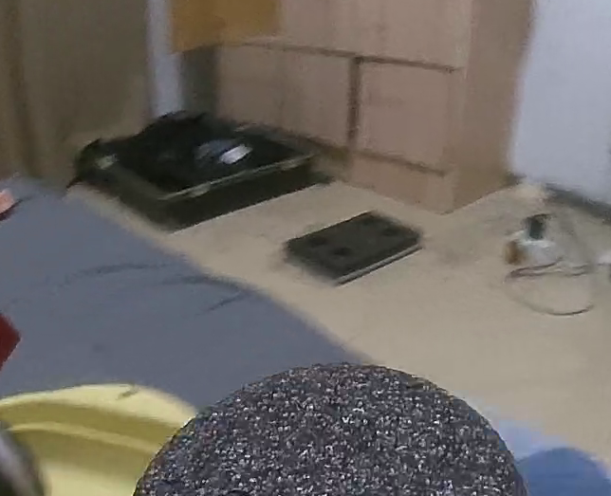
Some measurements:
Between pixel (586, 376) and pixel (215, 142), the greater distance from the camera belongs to pixel (215, 142).
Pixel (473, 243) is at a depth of 1.62 m.
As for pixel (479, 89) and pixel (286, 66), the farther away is pixel (286, 66).
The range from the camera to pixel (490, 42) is 1.67 m.
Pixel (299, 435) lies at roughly 0.09 m from the camera.
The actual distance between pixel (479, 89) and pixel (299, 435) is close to 1.77 m.
